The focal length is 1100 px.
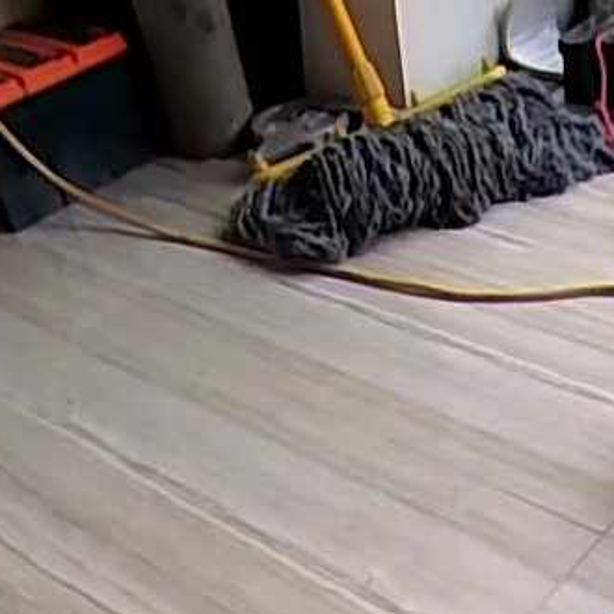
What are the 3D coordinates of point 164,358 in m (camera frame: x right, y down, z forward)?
(-0.140, 0.052, 1.118)

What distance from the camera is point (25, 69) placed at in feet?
4.551

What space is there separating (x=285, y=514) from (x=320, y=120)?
66.1 cm

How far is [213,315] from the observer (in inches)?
45.43

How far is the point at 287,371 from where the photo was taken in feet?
3.456

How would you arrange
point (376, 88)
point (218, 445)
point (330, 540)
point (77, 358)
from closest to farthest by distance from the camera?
point (330, 540) < point (218, 445) < point (77, 358) < point (376, 88)

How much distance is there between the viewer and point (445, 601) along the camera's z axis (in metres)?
0.776

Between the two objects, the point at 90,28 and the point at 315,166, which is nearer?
the point at 315,166

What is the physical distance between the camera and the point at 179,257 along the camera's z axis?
1278 millimetres

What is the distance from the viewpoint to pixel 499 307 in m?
1.061

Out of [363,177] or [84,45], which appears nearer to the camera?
[363,177]

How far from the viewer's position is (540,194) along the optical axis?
3.980 ft

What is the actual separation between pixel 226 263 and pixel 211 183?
21.6 cm

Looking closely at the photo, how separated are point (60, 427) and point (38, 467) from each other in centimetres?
5.6

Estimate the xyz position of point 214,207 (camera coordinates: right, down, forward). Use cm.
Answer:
(-10.9, -11.8, 136.4)

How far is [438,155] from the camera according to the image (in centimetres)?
120.7

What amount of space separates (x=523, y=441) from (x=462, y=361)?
0.126 metres

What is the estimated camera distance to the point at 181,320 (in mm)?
1163

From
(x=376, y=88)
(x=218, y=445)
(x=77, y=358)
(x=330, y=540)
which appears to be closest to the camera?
(x=330, y=540)

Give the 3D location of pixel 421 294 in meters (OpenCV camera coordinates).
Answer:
(0.115, -0.012, 1.101)

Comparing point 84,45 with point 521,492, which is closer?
point 521,492

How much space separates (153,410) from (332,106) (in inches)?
23.04

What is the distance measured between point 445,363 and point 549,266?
17.1 centimetres
